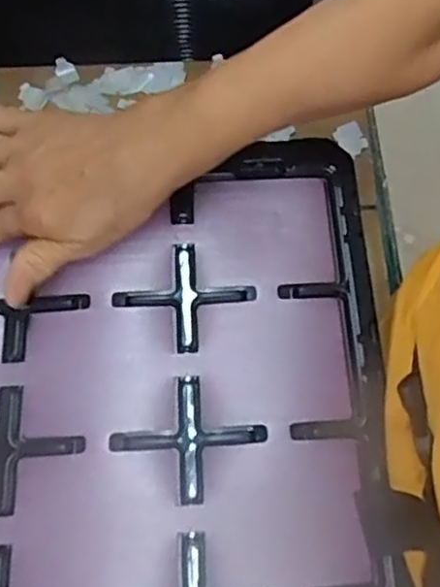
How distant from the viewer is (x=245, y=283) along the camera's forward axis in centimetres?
43.2

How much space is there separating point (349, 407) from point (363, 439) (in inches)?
0.71

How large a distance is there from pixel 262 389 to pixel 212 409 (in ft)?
0.103

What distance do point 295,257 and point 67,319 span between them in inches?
5.79

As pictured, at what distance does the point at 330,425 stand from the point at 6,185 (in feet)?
0.768

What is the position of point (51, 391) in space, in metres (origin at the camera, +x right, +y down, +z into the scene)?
(-0.098, 0.054, 0.414)

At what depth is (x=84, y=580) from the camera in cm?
39.8

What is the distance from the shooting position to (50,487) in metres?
0.406

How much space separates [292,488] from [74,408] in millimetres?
132

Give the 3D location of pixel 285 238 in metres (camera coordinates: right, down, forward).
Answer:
(0.043, -0.038, 0.440)

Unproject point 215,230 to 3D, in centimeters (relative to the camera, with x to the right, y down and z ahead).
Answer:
(-0.3, -4.3, 44.1)

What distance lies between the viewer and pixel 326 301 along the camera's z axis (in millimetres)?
428

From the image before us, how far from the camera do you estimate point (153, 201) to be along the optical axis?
1.283 feet

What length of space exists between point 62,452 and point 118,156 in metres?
0.170

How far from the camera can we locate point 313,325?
42.7cm

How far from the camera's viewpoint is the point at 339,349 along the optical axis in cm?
42.3

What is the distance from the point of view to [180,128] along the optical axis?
37.8 cm

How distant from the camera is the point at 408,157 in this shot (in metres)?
1.300
